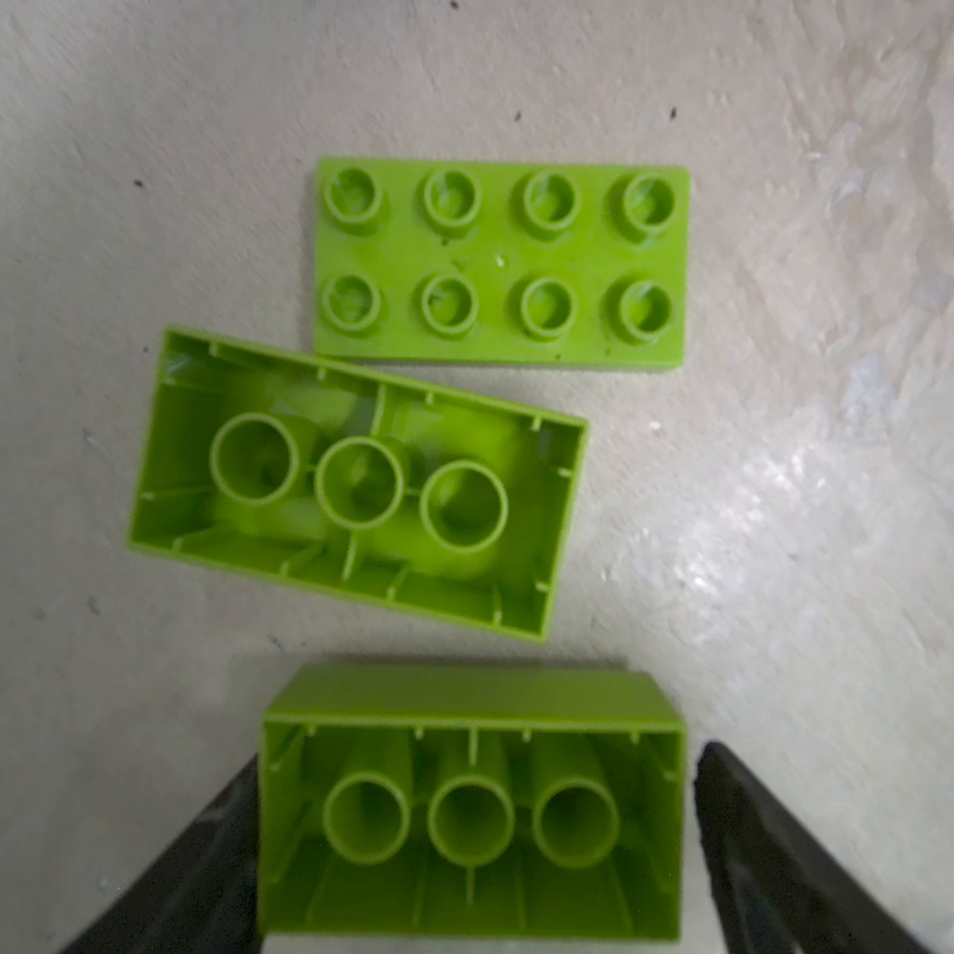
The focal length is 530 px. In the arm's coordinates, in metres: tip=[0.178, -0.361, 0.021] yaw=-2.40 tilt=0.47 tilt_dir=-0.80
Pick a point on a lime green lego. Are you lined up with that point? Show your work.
Lime green lego: at (471, 827)
Where the gripper would land: (487, 769)
Offset right in the image ~ -0.003 m
Offset up in the image ~ -0.003 m
Image right, in the arm's axes = (cos(yaw), sin(yaw)) = (cos(-2.40), sin(-2.40)) = (-0.737, -0.675)
Image up, in the arm's axes = (-sin(yaw), cos(yaw)) = (0.675, -0.737)
Move = offset right * image right + offset up * image up = -0.003 * (-0.737, -0.675) + (-0.003) * (0.675, -0.737) = (0.000, 0.004) m
New position = tip + move = (0.178, -0.361) + (0.000, 0.004) = (0.178, -0.357) m
Length of the move = sqrt(0.000**2 + 0.004**2) = 0.004 m
Lined up (within 0.02 m)? 0.004 < 0.02, so yes
